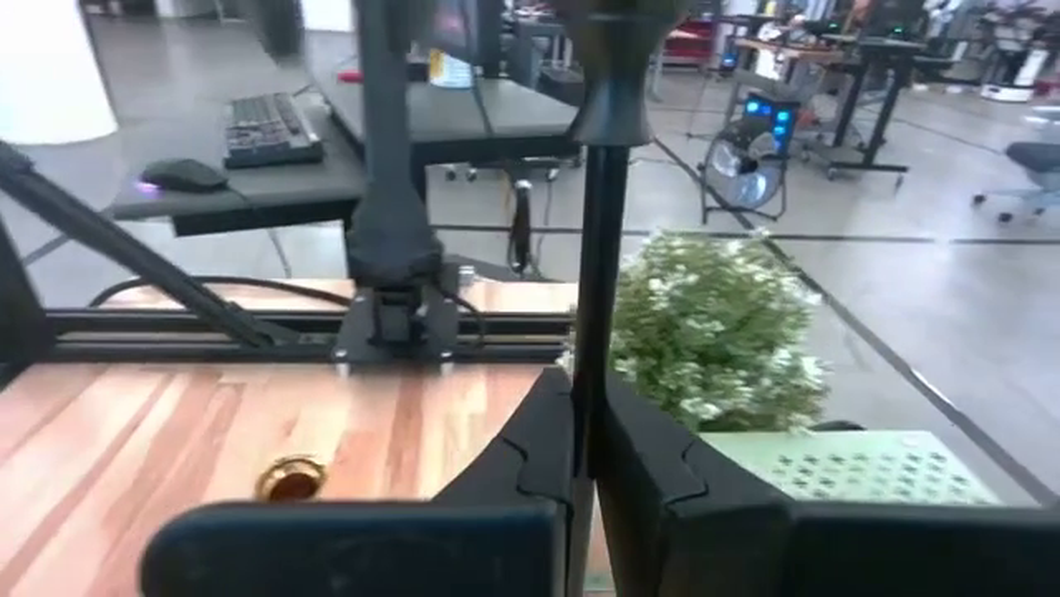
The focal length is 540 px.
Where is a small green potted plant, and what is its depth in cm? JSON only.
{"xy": [713, 304], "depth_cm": 33.0}
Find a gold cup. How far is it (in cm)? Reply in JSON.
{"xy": [292, 480], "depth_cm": 25.0}
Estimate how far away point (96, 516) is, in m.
0.395
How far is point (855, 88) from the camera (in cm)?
419.3
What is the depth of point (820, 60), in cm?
415.9
